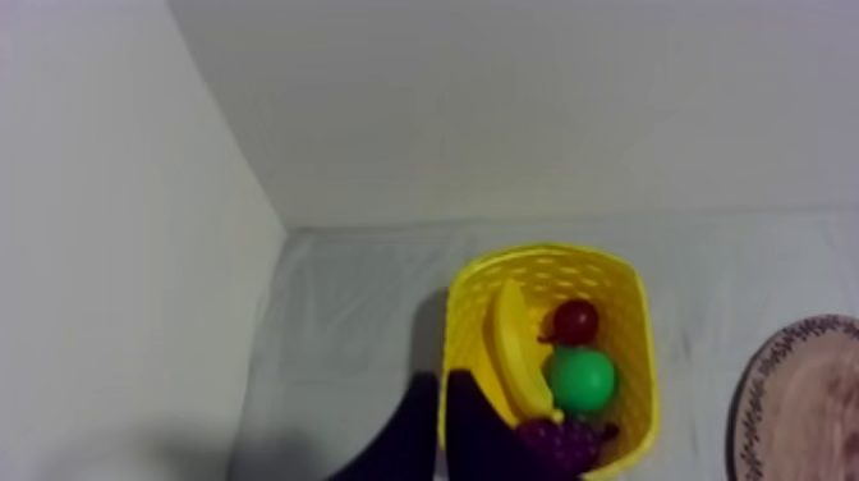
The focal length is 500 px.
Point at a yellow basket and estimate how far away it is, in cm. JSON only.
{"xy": [550, 256], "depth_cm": 49.0}
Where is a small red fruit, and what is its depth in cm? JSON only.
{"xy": [577, 320], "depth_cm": 50.1}
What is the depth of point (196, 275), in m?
0.46
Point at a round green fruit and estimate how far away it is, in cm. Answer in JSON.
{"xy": [583, 380], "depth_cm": 44.0}
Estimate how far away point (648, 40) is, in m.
0.43
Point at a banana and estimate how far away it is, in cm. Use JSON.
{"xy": [511, 353], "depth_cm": 47.9}
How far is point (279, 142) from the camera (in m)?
0.57
